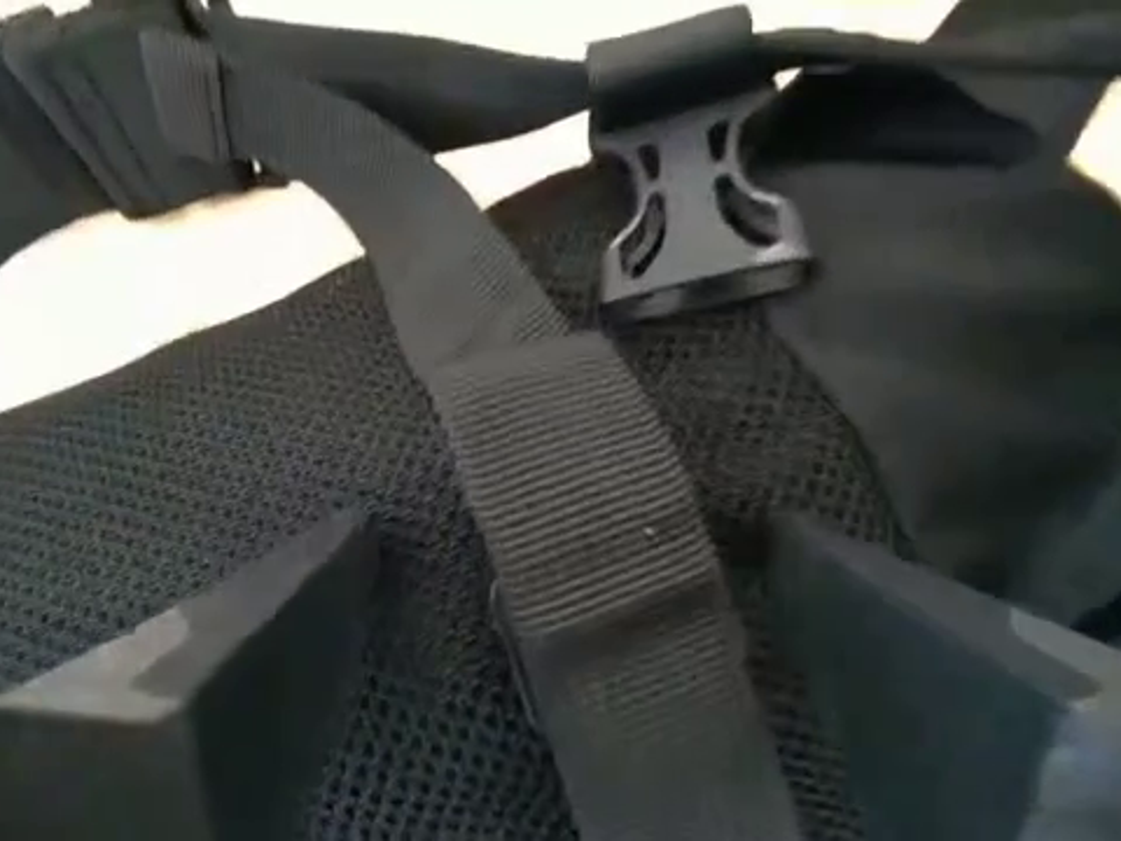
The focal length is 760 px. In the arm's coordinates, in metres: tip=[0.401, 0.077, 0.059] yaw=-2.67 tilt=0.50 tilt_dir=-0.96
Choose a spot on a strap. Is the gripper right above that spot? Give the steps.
Strap: pixel (556, 445)
Going straight down, the gripper lands at: (582, 552)
Gap right in the picture ~ -0.003 m
Gap up in the picture ~ 0.014 m
Picture right, in the arm's axes = (cos(yaw), sin(yaw)) = (cos(-2.67), sin(-2.67)) = (-0.891, -0.454)
Picture up, in the arm's axes = (-sin(yaw), cos(yaw)) = (0.454, -0.891)
Move = gap right * picture right + gap up * picture up = -0.003 * (-0.891, -0.454) + 0.014 * (0.454, -0.891) = (0.009, -0.011) m
Target = tip + move = (0.401, 0.077) + (0.009, -0.011) = (0.410, 0.066) m
Length of the move = sqrt(0.009**2 + (-0.011)**2) = 0.014 m
Lined up (within 0.02 m)? 0.014 < 0.02, so yes
